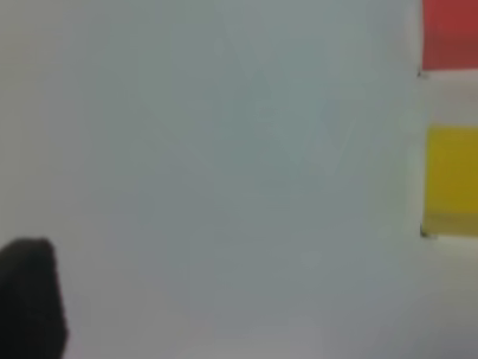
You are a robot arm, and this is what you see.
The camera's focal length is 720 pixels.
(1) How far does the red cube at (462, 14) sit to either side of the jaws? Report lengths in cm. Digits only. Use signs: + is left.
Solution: -9.1
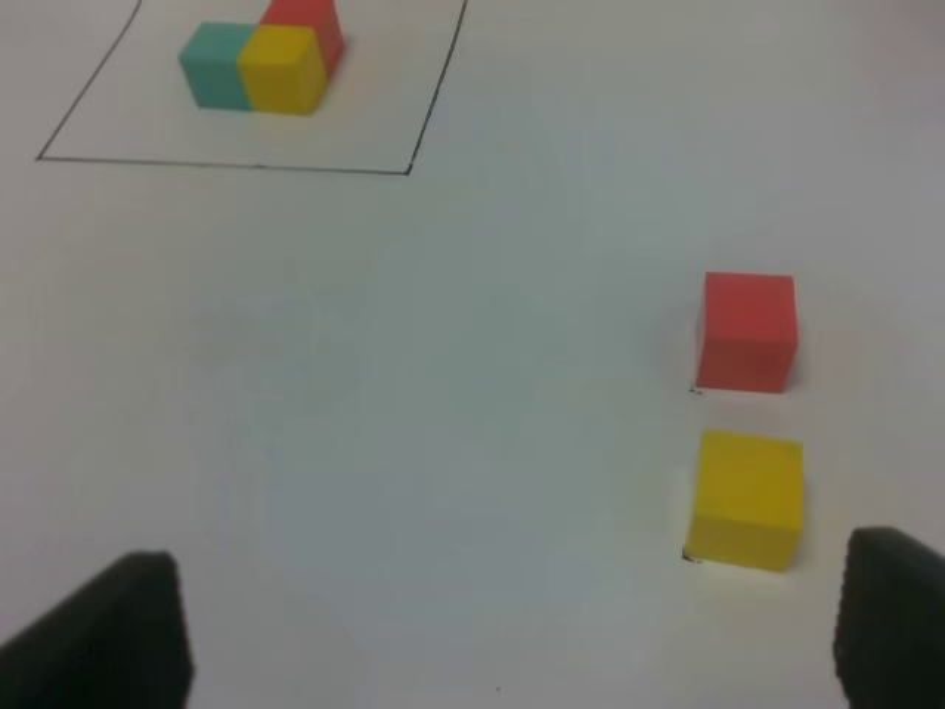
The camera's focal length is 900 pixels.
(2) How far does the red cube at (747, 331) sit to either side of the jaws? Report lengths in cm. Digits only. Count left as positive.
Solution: -12.8
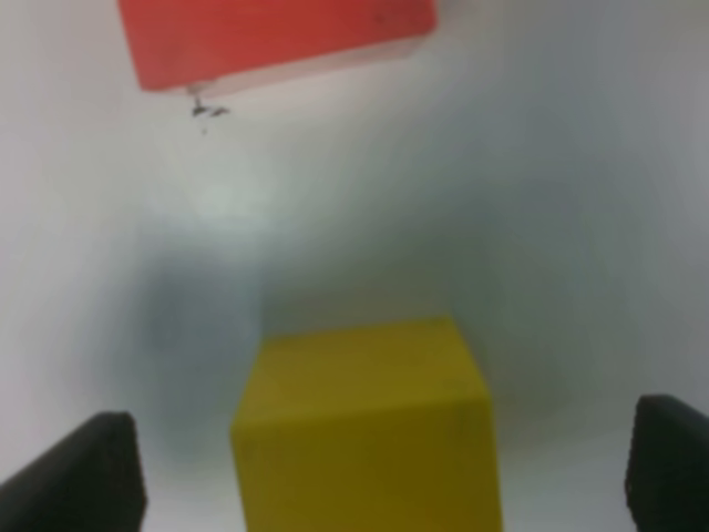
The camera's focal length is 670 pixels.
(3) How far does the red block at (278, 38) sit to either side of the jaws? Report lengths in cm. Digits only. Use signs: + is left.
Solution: +1.3
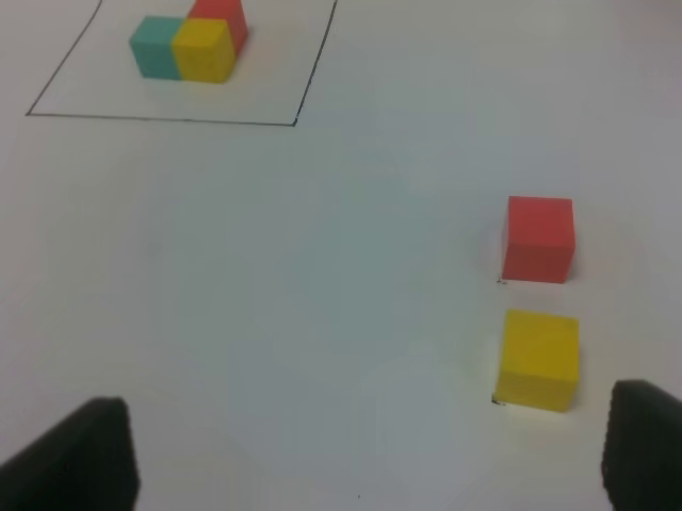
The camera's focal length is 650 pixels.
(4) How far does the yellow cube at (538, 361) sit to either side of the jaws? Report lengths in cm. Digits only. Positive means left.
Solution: -11.0
